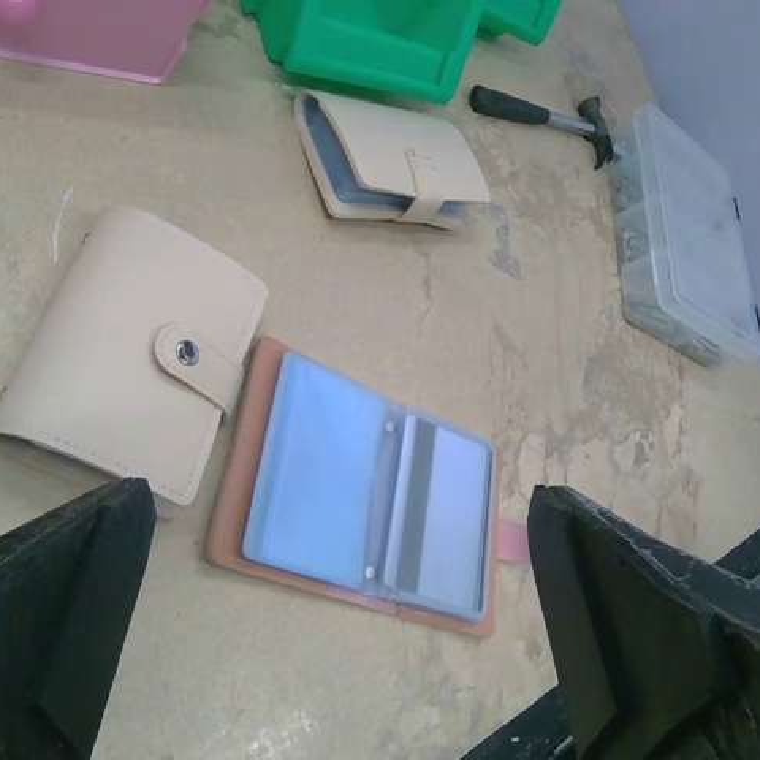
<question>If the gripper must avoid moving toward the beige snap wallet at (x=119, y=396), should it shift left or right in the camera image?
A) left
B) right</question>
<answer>B) right</answer>
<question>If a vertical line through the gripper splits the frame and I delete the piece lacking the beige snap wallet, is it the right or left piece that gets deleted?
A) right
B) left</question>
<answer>A) right</answer>
